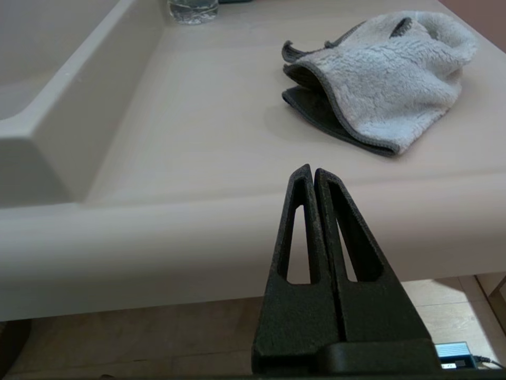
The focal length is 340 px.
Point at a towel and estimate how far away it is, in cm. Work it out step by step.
Pixel: (378, 88)
Endpoints: (297, 110), (468, 62)
Size in the image = √((468 - 297)² + (110 - 62)²) = 178 px
Real size ≈ 13.5 cm
Distance = focal length × real size / size in the image = 340 × 13.5 / 178 = 25.8 cm
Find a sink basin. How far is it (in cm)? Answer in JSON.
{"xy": [50, 56], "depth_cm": 43.7}
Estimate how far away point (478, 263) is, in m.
0.228
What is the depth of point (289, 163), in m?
0.241
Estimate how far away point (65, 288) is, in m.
0.212
